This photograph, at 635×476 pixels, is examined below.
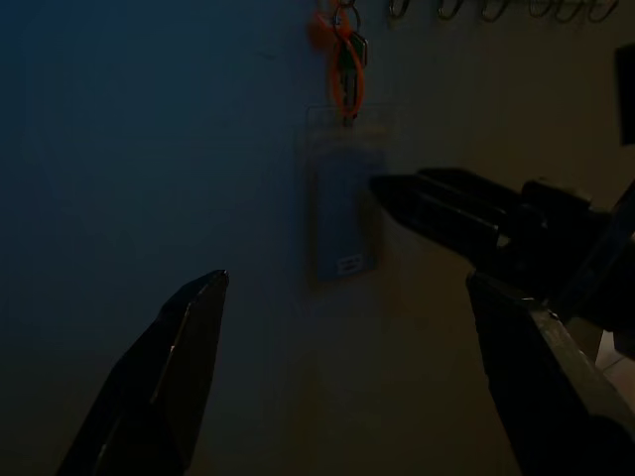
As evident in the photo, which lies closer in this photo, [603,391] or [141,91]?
[603,391]

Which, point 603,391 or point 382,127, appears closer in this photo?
point 603,391

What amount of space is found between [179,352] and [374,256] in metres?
0.242

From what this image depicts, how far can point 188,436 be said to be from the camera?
0.077 meters

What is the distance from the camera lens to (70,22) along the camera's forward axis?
188 millimetres

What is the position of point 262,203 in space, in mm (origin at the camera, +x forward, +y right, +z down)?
(257, -37, -23)

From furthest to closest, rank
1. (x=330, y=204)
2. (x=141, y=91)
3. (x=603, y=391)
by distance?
1. (x=330, y=204)
2. (x=141, y=91)
3. (x=603, y=391)

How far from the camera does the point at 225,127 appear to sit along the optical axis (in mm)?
234

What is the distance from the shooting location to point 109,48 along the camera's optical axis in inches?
7.78

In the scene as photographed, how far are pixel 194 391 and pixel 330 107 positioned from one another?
21.5 cm

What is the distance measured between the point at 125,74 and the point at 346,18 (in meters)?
0.134

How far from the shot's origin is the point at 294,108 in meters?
0.249

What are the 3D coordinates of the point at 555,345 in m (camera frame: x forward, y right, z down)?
(0.071, 0.043, 0.019)

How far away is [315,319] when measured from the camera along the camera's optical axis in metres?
0.300

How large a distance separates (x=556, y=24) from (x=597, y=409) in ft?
1.271

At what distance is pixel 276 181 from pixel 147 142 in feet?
0.261

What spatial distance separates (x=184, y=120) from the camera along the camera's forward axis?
0.223 m

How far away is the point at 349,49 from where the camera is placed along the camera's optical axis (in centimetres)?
23.6

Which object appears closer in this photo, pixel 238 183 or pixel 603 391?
pixel 603 391

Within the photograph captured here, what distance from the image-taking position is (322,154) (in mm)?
266

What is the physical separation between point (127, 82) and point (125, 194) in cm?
6.0

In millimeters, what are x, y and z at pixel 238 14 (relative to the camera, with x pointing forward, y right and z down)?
(220, -45, -126)

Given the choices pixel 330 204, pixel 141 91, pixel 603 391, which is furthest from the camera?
pixel 330 204
